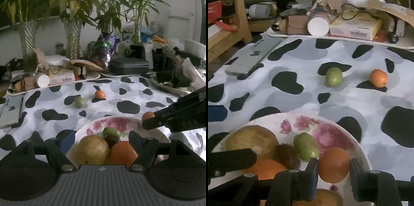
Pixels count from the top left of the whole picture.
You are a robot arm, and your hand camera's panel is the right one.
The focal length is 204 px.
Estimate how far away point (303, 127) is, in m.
0.264
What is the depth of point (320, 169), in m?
0.137
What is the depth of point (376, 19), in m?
0.468
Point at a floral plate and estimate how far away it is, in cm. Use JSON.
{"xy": [353, 139], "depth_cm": 22.8}
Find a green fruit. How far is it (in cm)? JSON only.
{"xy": [334, 77], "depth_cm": 33.6}
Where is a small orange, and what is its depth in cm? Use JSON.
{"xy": [334, 168], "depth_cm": 13.3}
